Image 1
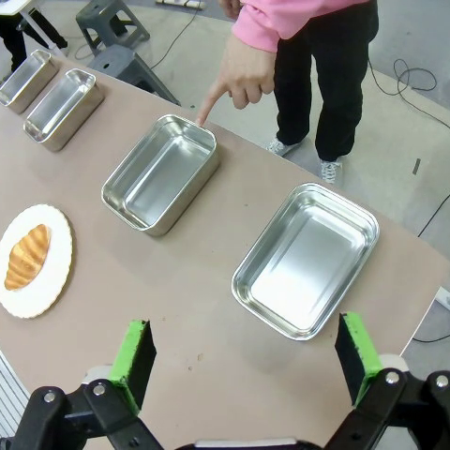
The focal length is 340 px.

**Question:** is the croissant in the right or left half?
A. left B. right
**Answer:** A.

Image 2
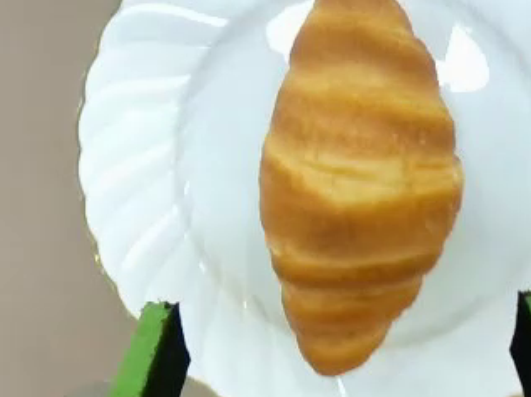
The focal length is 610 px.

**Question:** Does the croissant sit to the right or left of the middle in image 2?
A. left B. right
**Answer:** B.

